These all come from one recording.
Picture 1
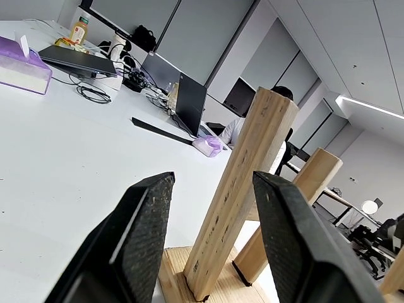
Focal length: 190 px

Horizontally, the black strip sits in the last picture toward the left.
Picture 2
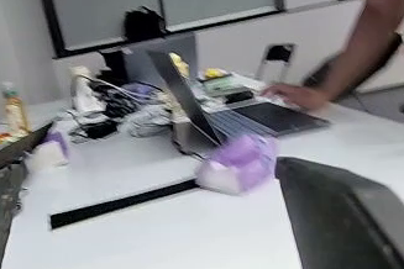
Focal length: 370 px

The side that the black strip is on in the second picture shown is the left.
